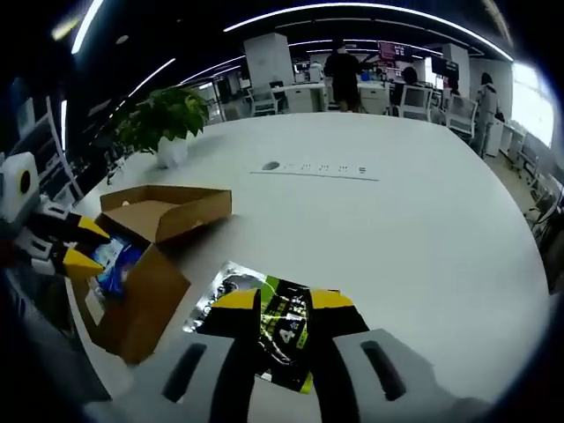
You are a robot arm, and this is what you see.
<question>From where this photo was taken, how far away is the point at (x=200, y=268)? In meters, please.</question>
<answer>0.247 m</answer>
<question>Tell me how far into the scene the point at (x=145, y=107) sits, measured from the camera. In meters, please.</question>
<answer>0.421 m</answer>
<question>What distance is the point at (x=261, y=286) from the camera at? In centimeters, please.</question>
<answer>20.9 cm</answer>
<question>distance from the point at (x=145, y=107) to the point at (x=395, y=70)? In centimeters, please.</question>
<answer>335.4 cm</answer>
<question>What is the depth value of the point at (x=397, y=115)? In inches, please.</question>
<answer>71.6 in</answer>
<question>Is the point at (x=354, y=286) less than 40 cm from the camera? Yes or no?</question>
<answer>yes</answer>
